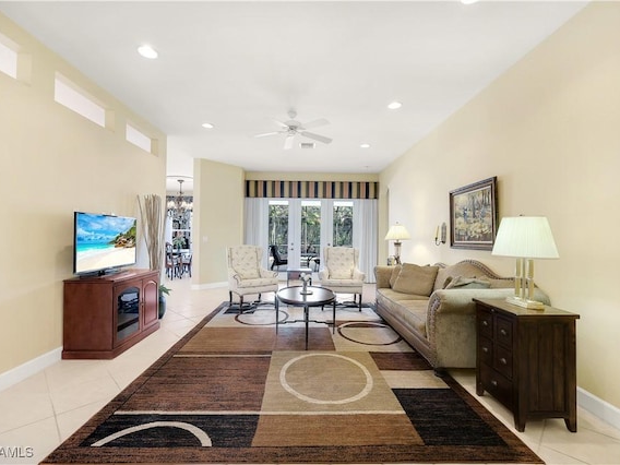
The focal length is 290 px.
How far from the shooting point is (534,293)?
251 centimetres

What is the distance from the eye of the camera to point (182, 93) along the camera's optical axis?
138 inches

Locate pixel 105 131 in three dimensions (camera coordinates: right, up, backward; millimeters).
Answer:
(-2492, 1229, -3539)

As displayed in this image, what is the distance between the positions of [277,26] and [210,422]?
9.83 feet

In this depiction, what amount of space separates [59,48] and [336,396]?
13.0 feet

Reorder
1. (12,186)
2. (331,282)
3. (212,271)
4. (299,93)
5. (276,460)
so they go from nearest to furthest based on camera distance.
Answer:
(276,460) → (12,186) → (299,93) → (331,282) → (212,271)

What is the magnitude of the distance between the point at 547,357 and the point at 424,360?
125 centimetres

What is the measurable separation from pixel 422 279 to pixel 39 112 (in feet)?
15.1

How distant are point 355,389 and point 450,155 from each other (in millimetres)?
3368

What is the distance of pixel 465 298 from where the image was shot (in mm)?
2542

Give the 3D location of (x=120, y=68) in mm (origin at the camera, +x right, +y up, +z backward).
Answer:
(-1954, 1694, -3000)

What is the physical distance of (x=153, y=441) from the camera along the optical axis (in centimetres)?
177

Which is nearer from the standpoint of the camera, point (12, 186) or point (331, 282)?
point (12, 186)

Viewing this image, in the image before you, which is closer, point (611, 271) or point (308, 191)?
point (611, 271)

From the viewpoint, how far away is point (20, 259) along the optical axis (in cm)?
247

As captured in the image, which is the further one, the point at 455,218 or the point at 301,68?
the point at 455,218

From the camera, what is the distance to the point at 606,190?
6.76 feet

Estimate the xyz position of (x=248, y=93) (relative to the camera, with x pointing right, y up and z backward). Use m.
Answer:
(-0.73, 1.65, -3.47)

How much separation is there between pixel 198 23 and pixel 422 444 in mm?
3397

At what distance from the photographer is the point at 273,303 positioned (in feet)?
17.5

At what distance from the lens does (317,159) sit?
6.52m

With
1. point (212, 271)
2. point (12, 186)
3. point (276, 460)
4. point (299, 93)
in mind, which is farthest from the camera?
point (212, 271)

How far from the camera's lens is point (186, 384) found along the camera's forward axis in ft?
8.07
